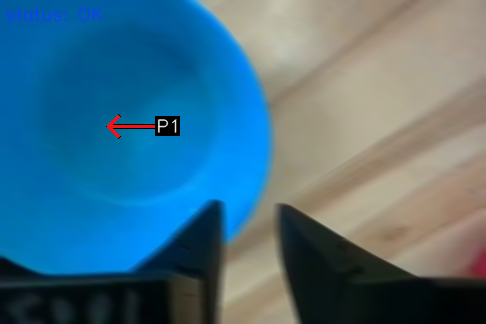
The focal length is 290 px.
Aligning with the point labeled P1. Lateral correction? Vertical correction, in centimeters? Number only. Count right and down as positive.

[-6.7, -2.5]

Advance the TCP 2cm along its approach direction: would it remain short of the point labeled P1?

Yes

